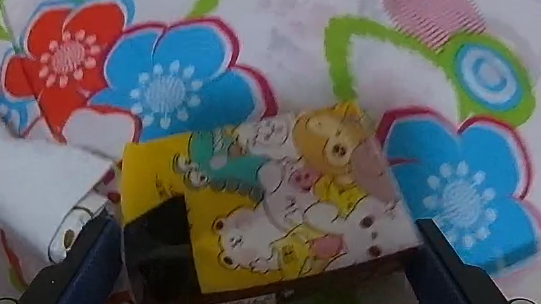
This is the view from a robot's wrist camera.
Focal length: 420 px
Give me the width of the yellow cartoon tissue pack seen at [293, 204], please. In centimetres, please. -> 4.7 cm
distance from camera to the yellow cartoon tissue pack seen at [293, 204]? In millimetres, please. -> 100 mm
